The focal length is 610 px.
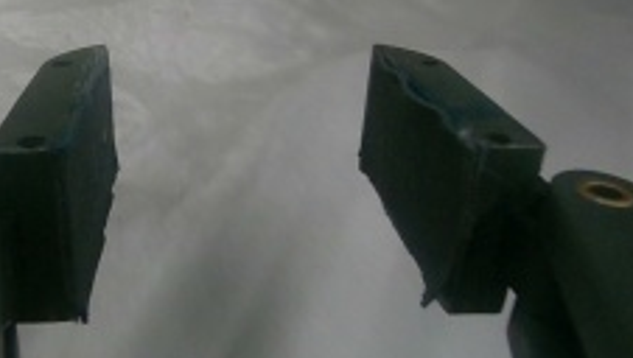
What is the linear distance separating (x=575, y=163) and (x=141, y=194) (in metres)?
0.107

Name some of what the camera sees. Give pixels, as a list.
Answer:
- white film [231,9]

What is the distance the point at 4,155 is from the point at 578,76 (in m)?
0.158

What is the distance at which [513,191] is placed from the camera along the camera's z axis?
0.279ft

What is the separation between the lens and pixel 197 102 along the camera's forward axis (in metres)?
0.147

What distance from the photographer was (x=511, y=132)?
3.40 inches

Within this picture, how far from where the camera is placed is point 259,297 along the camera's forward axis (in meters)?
0.126

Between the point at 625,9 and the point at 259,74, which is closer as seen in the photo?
the point at 259,74

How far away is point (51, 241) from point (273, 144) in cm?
7.6

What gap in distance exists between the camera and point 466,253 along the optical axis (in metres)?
0.088

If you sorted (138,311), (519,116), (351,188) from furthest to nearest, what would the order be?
1. (519,116)
2. (351,188)
3. (138,311)

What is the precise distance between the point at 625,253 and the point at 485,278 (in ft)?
0.067

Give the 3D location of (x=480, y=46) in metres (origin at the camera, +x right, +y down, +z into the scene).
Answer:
(0.045, -0.038, 0.179)

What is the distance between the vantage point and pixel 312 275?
13.2 centimetres

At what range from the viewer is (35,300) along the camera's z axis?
0.079 meters

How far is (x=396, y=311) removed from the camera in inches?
5.21

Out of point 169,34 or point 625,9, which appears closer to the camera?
point 169,34

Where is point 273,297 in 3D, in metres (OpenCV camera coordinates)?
(-0.009, 0.024, 0.127)
